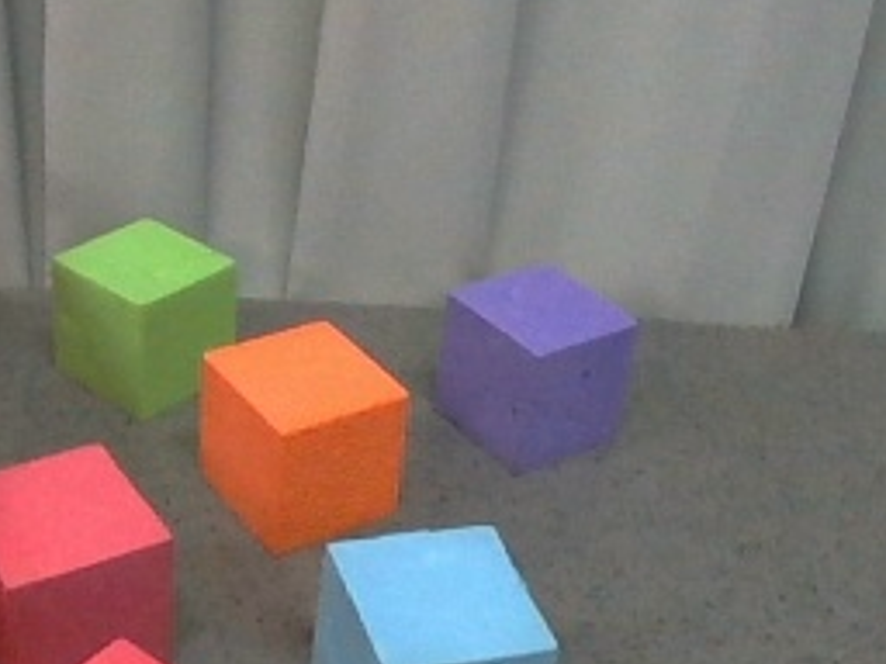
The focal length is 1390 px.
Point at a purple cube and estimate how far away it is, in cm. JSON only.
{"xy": [534, 351], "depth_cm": 57.9}
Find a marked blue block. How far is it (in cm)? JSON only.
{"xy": [437, 644], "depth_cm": 42.9}
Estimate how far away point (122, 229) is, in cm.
65.1
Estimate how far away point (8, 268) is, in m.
0.725
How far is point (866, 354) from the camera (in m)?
0.715
